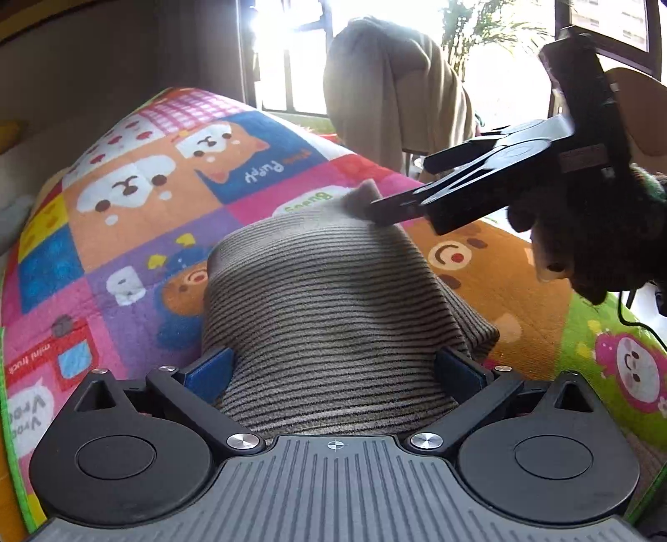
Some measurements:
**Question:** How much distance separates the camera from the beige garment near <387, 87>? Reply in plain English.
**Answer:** Close to 991 millimetres.

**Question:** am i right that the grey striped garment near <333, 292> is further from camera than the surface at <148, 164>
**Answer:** Nope.

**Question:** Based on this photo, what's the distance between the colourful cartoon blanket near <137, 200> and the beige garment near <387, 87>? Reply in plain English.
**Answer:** 991 millimetres or so.

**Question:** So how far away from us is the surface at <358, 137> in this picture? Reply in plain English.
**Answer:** Depth: 1118 millimetres.

